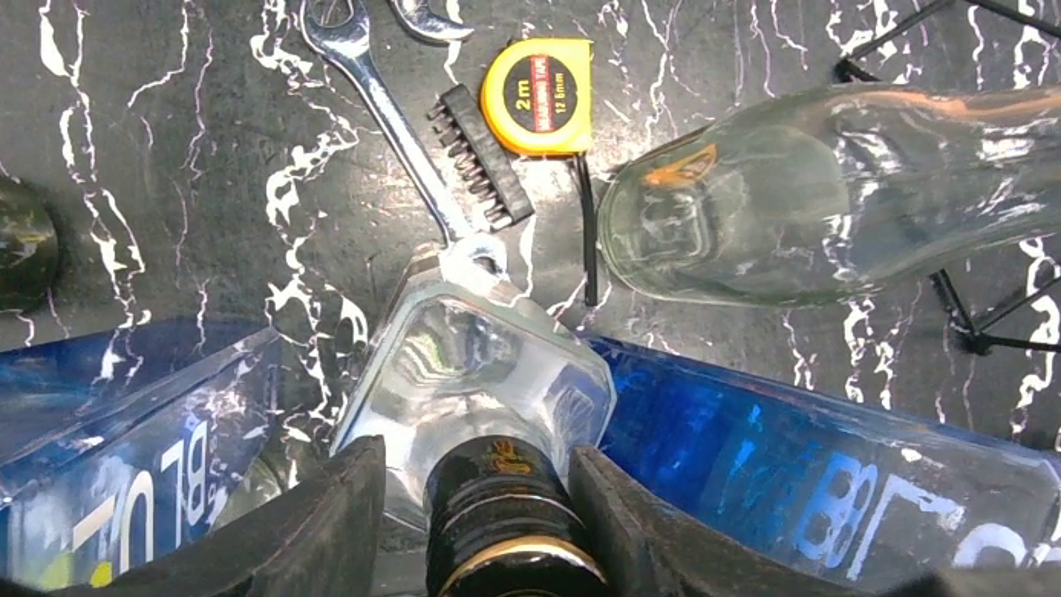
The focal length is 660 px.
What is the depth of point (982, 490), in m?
0.12
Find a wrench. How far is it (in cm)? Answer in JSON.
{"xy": [340, 42], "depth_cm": 33.8}
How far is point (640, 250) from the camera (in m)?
0.33
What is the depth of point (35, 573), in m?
0.10
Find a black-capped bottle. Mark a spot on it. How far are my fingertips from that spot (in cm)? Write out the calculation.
Where the fingertips would meet: pixel (473, 452), depth ≈ 14.9 cm
Black-capped bottle: pixel (521, 593), depth ≈ 9.7 cm
Ahead = object depth - fingertip depth = 9.7 - 14.9 = -5.2 cm
Right of the fingertips ≈ 0.8 cm
Down from the fingertips ≈ 1.4 cm
Total distance = √(ahead² + right² + down²) = √((-5.2)² + 0.8² + 1.4²) = 5.4 cm
